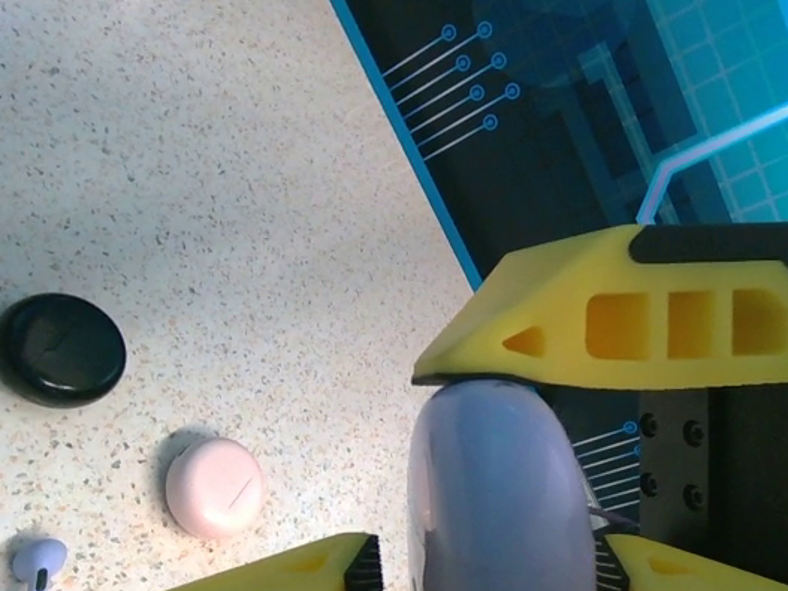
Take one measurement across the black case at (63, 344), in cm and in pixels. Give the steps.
Physical size ≈ 4.7 cm
Edge pixels: (63, 294), (63, 404)
Size in the image = 404 − 294 = 110 px
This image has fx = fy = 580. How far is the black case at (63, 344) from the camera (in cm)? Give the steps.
Depth = focal length × physical size / size in the image = 580 × 4.7 / 110 = 24.8 cm
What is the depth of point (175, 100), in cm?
36.9
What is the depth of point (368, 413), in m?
0.43
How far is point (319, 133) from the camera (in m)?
0.51
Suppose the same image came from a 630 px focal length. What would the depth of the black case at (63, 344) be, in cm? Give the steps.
Depth = focal length × physical size / size in the image = 630 × 4.7 / 110 = 26.9 cm
